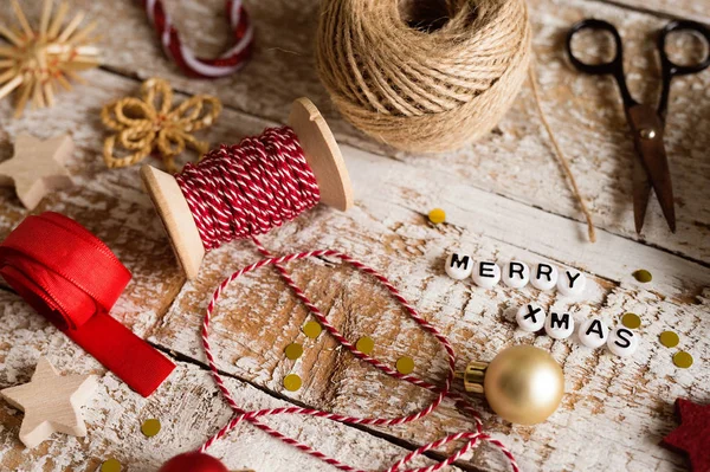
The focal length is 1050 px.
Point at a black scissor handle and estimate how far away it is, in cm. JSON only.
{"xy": [602, 66], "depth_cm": 33.5}
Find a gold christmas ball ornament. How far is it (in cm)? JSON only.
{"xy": [518, 383], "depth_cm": 27.5}
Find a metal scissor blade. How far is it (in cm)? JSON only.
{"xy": [653, 157], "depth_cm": 31.5}
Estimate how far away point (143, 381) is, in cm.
29.6
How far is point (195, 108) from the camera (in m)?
0.335
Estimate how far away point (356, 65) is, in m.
0.297
